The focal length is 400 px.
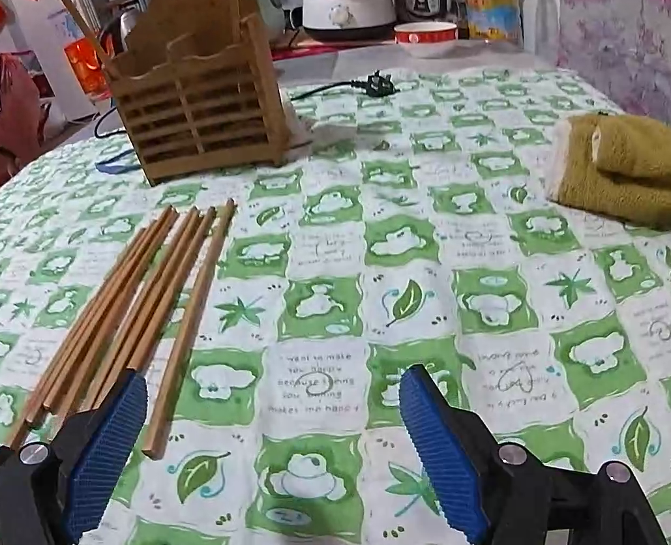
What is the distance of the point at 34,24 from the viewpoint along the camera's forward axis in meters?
1.652

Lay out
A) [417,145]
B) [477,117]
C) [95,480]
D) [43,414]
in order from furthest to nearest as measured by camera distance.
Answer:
[477,117] > [417,145] > [43,414] > [95,480]

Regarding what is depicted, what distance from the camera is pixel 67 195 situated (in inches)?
15.08

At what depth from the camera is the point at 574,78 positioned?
462 mm

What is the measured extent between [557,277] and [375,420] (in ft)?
0.428

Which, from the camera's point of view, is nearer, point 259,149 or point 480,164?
point 480,164

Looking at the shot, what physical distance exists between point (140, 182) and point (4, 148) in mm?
1815

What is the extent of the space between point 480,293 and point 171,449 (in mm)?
168

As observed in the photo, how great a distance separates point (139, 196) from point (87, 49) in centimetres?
194.1

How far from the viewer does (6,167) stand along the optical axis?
4.821 feet

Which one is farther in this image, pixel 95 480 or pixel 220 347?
pixel 220 347

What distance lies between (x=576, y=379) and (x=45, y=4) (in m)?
2.873

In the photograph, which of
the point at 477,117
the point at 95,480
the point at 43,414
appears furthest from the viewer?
the point at 477,117

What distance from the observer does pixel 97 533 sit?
0.118 metres

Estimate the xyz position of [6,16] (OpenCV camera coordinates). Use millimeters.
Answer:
(-2272, -1883, 1694)

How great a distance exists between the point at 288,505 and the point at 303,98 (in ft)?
1.611

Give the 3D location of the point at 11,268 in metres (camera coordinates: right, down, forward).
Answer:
(-0.303, -0.003, 0.289)

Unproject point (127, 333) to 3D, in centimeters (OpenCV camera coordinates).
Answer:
(-11.9, 3.6, 20.8)

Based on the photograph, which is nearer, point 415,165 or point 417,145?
point 415,165

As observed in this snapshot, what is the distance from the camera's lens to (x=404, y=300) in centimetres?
20.4

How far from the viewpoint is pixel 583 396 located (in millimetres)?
147

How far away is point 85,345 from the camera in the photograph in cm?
20.4

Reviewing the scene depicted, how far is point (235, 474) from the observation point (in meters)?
0.144
